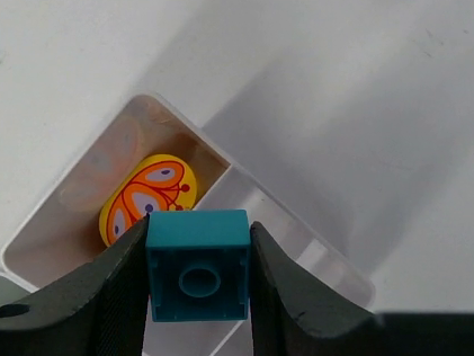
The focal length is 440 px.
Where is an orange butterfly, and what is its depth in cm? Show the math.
Position in the image: (163, 183)
Endpoints: (100, 214), (192, 172)
Size in the image = √((192 - 100)² + (214 - 172)²) = 101 px
Actual size ≈ 5.7 cm
Distance from the camera = focal length · actual size / size in the image = 440 · 5.7 / 101 = 24.8 cm
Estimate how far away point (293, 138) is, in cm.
30.2
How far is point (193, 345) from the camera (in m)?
0.23
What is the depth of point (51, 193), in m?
0.18
